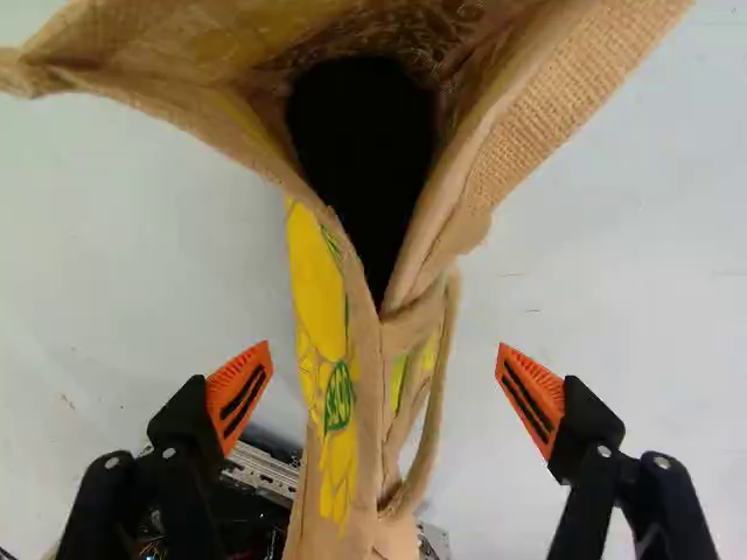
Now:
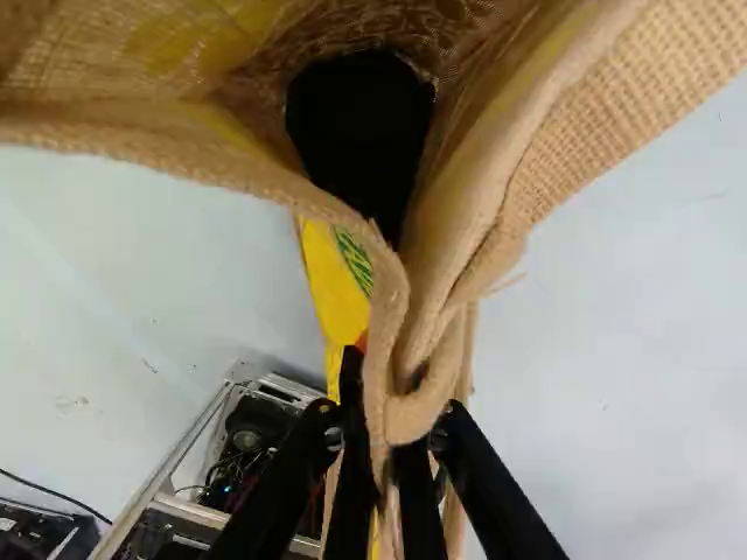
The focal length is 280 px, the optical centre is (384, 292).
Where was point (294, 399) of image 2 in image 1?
[235, 468]
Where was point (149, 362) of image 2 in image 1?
[68, 398]
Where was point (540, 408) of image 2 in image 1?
[528, 485]
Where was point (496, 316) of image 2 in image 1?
[488, 383]
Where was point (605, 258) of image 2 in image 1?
[617, 329]
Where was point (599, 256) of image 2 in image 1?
[611, 326]
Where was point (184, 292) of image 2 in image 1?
[114, 322]
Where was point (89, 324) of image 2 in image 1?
[0, 347]
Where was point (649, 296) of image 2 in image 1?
[659, 374]
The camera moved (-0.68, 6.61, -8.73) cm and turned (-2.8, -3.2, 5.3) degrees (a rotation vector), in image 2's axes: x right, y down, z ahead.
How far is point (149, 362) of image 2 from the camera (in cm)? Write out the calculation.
Same point in image 1: (68, 398)
Lens distortion: too large to triangulate
Depth by eye ≈ 63.1 cm
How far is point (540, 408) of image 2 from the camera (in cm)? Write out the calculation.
Same point in image 1: (528, 485)
Lens distortion: small
Without the rotation = (528, 485) rotated by (2.8, 3.2, -5.3) degrees = (560, 457)
Parallax in y = 457 - 408 = 49 px
Pixels from centre = 457 - 292 = 165 px
Depth = (focal length · move down - pixels from centre · move ahead) / parallax = (280 · 6.61 - 165 · (-8.73)) / 49 = (1850.8 - (-1440.45)) / 49 = 3291.25 / 49 = 67.2 cm
